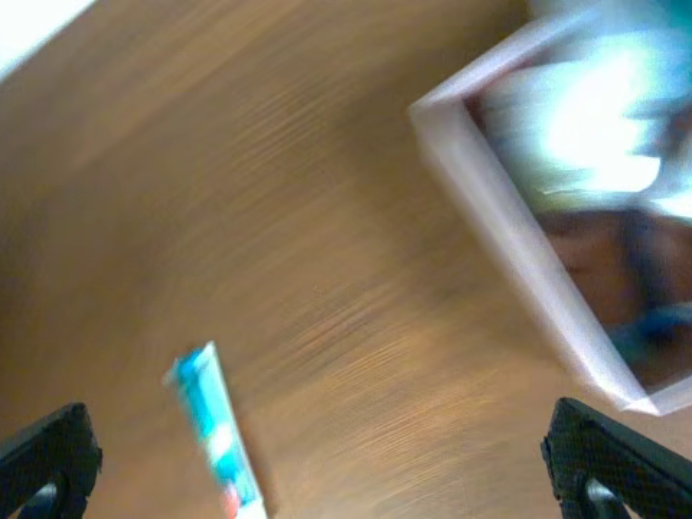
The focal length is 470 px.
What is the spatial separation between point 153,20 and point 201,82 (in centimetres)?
8.7

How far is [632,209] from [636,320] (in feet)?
0.239

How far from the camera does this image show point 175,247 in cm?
39.7

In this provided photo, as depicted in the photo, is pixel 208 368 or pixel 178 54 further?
pixel 178 54

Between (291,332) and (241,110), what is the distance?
19.2 centimetres

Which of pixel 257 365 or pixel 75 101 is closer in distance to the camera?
pixel 257 365

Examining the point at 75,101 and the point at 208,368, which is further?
the point at 75,101

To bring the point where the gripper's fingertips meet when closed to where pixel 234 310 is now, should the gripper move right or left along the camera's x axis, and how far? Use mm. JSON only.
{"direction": "left", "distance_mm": 86}

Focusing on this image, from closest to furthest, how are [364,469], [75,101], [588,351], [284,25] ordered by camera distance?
[588,351], [364,469], [284,25], [75,101]

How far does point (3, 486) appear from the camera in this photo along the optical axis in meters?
0.066

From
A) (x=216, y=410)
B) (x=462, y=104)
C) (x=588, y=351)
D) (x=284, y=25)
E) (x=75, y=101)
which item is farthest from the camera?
(x=75, y=101)

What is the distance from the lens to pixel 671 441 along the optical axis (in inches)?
11.74

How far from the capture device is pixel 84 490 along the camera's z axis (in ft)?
0.290

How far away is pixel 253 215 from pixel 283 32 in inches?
6.23

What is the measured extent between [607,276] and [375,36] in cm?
24.7

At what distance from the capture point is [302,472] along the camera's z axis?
351mm

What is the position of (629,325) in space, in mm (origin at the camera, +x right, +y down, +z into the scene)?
(182, 42, 308)

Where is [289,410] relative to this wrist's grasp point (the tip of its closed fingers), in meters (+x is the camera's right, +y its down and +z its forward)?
(-0.039, 0.082, 0.263)

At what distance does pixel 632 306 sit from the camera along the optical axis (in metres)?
0.309

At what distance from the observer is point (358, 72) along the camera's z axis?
1.225 ft

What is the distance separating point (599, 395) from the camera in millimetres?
310

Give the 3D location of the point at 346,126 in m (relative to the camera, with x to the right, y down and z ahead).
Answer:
(0.000, -0.105, 0.371)

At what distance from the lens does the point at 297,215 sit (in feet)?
1.224

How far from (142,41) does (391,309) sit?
0.339 m

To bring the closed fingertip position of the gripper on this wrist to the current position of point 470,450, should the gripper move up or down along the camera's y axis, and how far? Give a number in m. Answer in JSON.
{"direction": "down", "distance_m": 0.098}

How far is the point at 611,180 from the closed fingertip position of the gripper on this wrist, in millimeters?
197

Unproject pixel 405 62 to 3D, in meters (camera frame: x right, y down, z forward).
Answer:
(0.046, -0.153, 0.365)
